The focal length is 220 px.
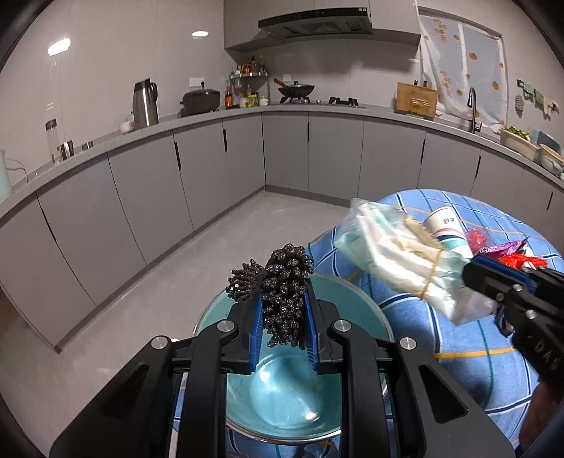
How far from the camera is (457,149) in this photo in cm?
100.3

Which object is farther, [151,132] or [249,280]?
[151,132]

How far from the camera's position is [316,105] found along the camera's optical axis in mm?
1366

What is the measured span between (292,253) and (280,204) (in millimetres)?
1674

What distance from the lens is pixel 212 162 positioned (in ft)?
4.307

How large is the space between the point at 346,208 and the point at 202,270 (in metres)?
1.166

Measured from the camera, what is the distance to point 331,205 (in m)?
1.736

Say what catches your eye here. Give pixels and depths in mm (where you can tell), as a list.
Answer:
- blue checked tablecloth (469, 359)
- round pale-blue glass bowl (282, 398)
- grey kitchen cabinets (282, 151): 1694 mm
- dark scrubber (282, 299): 105 mm

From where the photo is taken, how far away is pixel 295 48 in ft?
5.228

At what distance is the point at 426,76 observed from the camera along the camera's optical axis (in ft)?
3.884

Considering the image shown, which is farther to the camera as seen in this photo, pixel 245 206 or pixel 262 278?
pixel 245 206

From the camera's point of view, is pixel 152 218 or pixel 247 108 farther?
pixel 247 108

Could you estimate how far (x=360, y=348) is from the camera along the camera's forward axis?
6.5 cm

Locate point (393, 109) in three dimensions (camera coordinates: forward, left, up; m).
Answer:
(1.523, -0.985, 1.083)

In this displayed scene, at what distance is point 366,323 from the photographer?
24.1 cm

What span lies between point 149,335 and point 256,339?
3.357ft

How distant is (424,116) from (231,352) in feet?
6.673

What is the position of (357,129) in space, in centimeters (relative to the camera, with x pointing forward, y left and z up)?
(131.2, -51.2, 69.9)
